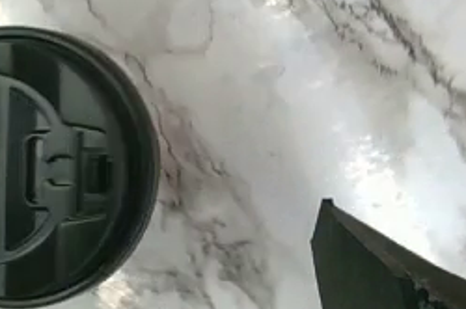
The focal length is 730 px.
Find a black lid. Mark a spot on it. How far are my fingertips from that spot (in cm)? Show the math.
Where the fingertips would meet: at (103, 232), depth ~ 14.9 cm
Black lid: at (19, 149), depth ~ 22.1 cm
Ahead = object depth - fingertip depth = 22.1 - 14.9 = 7.2 cm
Right of the fingertips ~ -2.8 cm
Down from the fingertips ~ -1.5 cm
Distance = sqrt(ahead**2 + right**2 + down**2) = sqrt(7.2**2 + (-2.8)**2 + (-1.5)**2) = 7.9 cm
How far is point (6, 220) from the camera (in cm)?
22.1
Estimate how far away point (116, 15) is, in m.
0.336
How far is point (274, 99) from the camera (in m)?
0.322
